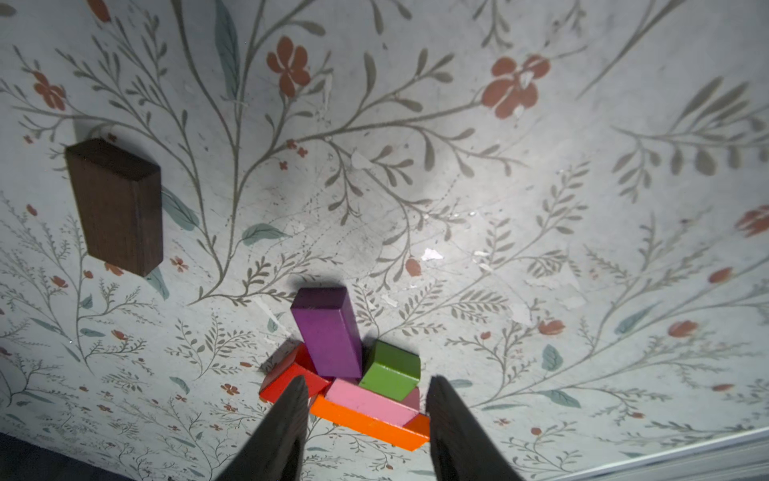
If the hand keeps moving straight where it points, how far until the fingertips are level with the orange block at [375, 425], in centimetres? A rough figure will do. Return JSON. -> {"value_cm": 6}
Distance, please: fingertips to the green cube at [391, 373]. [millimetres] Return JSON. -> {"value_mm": 70}
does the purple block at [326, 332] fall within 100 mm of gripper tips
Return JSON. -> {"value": true}
